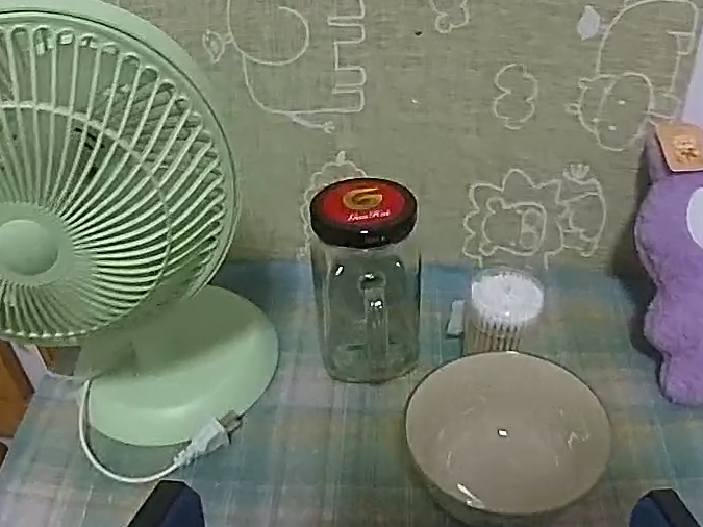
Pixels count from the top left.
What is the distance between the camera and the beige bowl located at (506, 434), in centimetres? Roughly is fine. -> 41 cm.
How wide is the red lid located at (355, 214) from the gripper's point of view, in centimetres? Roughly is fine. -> 7 cm.
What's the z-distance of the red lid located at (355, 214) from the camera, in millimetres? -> 413 mm.
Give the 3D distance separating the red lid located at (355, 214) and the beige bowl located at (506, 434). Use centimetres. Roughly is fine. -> 17 cm.
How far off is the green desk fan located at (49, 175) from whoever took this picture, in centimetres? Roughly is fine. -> 25 cm.
